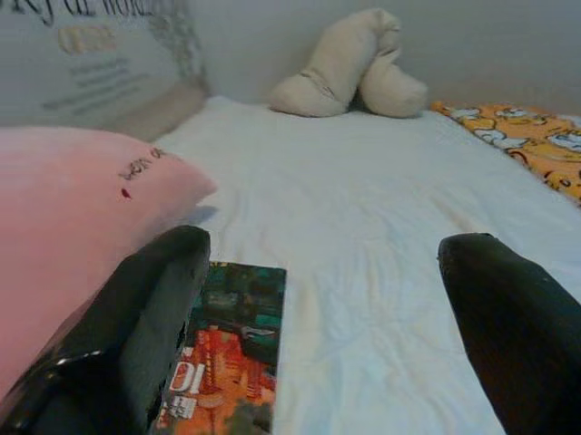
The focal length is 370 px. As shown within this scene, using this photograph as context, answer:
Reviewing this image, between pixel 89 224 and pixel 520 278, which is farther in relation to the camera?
pixel 89 224

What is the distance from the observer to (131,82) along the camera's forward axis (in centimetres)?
80.9

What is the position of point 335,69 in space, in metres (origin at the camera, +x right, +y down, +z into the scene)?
(0.123, -0.443, 1.092)

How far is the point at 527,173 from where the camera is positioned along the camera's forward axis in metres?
0.721

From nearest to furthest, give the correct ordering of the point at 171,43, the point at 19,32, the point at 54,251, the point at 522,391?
the point at 522,391
the point at 54,251
the point at 19,32
the point at 171,43

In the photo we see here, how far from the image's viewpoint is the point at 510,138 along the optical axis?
3.068 ft

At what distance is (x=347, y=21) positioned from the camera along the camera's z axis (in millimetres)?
1092

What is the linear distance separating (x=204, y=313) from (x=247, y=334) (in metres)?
0.048

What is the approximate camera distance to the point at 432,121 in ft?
3.548

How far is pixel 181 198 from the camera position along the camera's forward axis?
0.429m

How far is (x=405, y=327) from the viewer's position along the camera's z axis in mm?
341

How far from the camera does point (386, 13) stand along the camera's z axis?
41.86 inches

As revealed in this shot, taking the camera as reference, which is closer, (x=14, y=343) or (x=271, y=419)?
(x=14, y=343)

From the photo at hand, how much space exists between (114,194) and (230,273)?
0.455 feet

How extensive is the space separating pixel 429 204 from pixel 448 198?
48mm

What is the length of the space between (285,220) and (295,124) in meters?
0.517

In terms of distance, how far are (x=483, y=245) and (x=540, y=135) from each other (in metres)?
1.084

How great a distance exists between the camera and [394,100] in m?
1.089

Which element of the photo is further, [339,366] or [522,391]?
[339,366]

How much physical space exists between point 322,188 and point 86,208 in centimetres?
39.3

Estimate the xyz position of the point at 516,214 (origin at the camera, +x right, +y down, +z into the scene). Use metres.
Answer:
(0.339, -0.008, 0.563)

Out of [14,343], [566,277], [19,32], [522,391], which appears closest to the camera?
[522,391]

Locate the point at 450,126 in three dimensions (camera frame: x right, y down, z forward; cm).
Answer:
(44.4, -26.3, 104.5)
